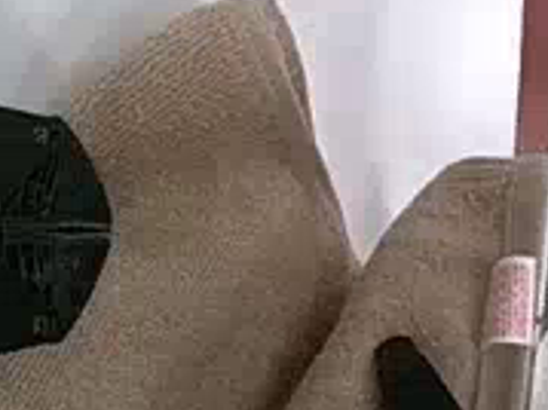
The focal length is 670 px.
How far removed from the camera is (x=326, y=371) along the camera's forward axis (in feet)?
0.694

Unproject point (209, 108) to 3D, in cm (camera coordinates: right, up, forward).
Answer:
(-2.1, 3.3, 23.0)

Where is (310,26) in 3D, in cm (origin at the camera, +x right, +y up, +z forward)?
(1.7, 7.8, 29.4)

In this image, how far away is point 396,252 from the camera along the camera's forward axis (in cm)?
23.3

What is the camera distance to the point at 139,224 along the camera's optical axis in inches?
8.91

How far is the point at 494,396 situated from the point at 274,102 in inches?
4.92

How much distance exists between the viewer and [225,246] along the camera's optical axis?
0.241 meters

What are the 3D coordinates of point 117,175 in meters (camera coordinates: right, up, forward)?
(-0.050, 0.009, 0.221)

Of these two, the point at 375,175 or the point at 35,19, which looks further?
the point at 375,175

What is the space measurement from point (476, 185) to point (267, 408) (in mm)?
115

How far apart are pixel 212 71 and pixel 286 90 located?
31 mm

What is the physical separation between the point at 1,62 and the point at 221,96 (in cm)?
6.8

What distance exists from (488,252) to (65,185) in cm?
13.9

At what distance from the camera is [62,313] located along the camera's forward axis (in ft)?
0.600

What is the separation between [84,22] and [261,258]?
10.1cm

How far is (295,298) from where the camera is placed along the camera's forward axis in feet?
0.849

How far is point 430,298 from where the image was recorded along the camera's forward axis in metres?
0.219

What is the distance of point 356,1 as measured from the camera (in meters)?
0.314

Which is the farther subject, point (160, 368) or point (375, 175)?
point (375, 175)

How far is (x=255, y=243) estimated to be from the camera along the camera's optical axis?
24.7cm
